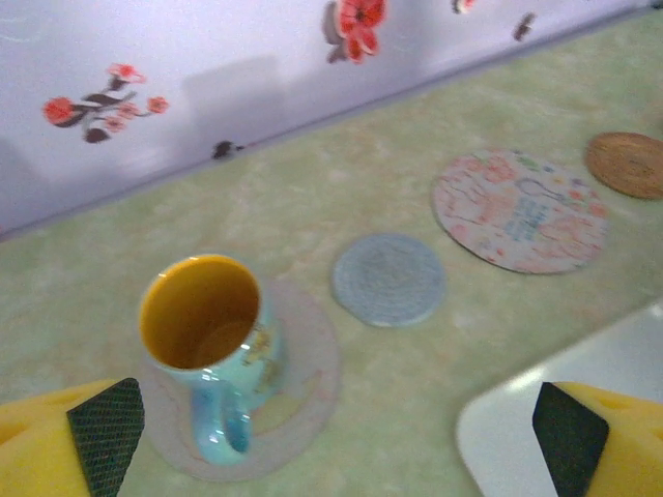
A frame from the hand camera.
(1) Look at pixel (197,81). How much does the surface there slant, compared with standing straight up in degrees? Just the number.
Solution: 1
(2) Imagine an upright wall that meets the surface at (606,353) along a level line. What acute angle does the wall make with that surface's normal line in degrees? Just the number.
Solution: 1
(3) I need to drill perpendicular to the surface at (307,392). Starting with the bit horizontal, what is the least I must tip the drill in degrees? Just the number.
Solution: 89
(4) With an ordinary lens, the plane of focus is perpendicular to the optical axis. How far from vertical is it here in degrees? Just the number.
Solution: 56
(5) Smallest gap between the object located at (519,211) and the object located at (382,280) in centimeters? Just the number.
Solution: 3.5
